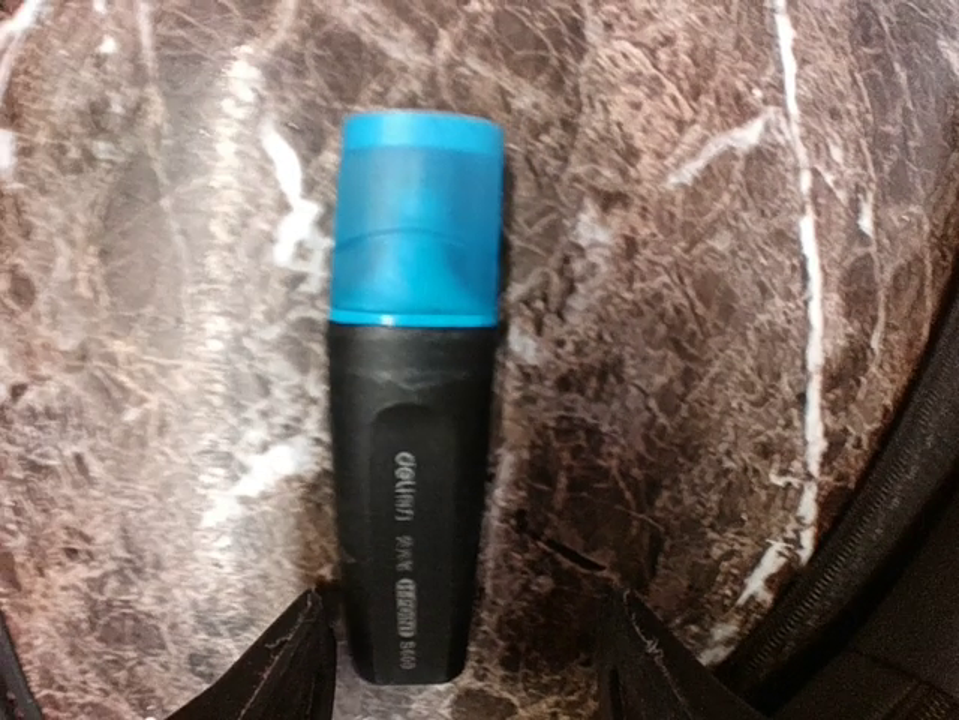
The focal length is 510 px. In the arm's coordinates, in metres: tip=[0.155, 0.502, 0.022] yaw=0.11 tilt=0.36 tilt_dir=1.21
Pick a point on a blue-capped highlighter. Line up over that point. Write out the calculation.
Blue-capped highlighter: at (411, 450)
Going straight down, the gripper lands at: (467, 621)
Offset right in the picture ≈ -0.010 m
Offset up in the picture ≈ 0.039 m
Picture right, in the arm's axes = (cos(yaw), sin(yaw)) = (cos(0.11), sin(0.11)) = (0.994, 0.110)
Picture up, in the arm's axes = (-sin(yaw), cos(yaw)) = (-0.110, 0.994)
Move = offset right · picture right + offset up · picture up = -0.010 · (0.994, 0.110) + 0.039 · (-0.110, 0.994) = (-0.014, 0.038) m
New position = tip + move = (0.155, 0.502) + (-0.014, 0.038) = (0.141, 0.540) m
Length of the move = √((-0.014)² + 0.038²) = 0.040 m
Already lined up (within 0.02 m)? 0.040 ≥ 0.02, so no
